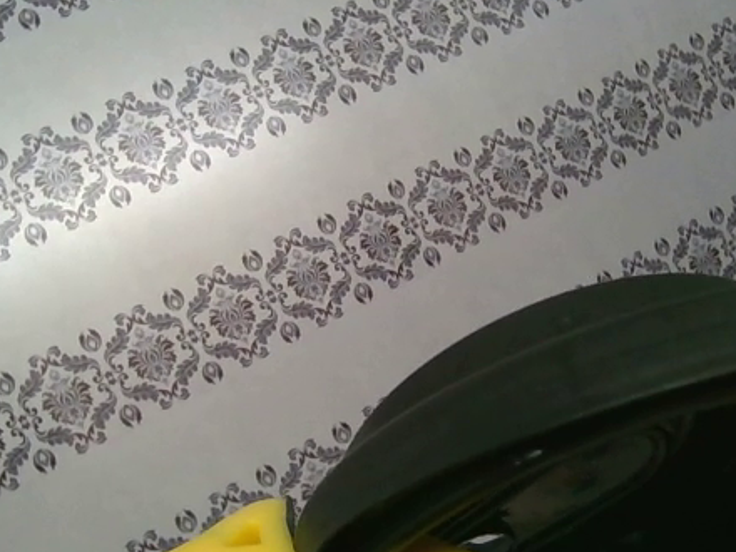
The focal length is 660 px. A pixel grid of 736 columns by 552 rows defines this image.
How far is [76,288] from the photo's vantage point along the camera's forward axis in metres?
0.425

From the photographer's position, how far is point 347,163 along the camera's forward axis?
1.600ft

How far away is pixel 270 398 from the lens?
0.449m

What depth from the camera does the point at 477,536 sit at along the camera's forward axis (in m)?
0.105

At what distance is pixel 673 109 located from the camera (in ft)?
1.857

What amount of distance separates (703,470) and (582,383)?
6.2 cm

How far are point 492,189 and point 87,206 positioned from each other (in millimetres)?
295

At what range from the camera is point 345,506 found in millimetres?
72

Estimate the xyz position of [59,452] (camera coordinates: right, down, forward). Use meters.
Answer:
(-0.200, 0.114, 0.408)

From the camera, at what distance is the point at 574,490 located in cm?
10.8

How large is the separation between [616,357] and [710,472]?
0.061 metres

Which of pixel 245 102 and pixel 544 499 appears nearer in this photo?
pixel 544 499

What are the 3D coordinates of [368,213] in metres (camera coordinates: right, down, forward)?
(0.000, -0.045, 0.487)

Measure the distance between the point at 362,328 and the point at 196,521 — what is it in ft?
0.568

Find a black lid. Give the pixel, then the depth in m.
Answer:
[587,387], 0.062 m

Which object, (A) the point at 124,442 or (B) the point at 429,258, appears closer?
(A) the point at 124,442

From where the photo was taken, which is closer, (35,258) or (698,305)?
(698,305)

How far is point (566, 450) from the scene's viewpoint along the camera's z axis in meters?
0.062
